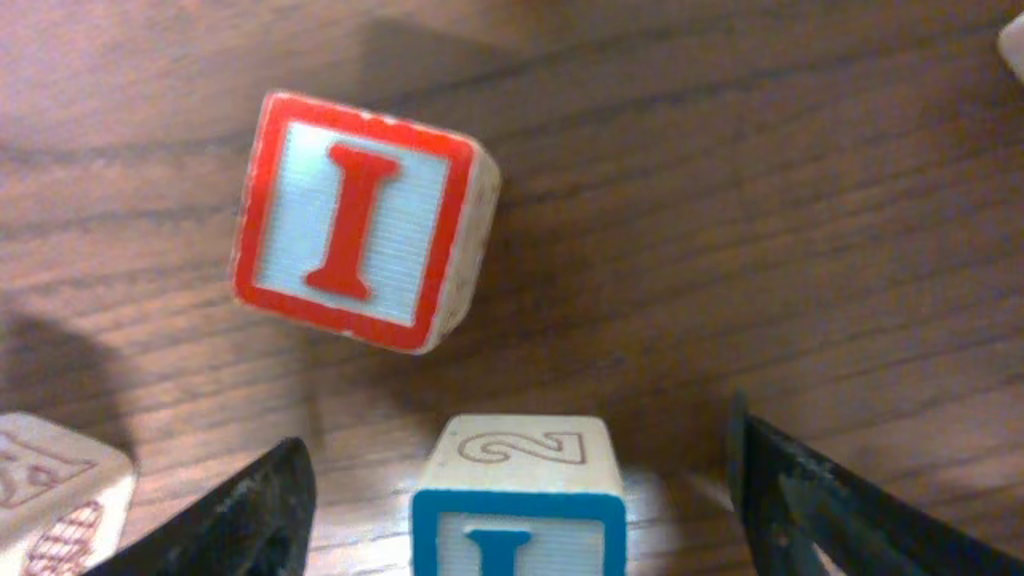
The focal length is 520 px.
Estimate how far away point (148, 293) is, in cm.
10.4
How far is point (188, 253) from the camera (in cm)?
10.3
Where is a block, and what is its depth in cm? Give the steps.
Location: (372, 199)
Endpoints: (333, 332), (389, 117)
Size in pixels = √((389 − 333)² + (332 − 117)²) = 222 px
Real size ≈ 2.9 cm
Distance = focal length × real size ÷ size in pixels = 520 × 2.9 ÷ 222 = 6.8 cm
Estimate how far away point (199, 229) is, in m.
0.10
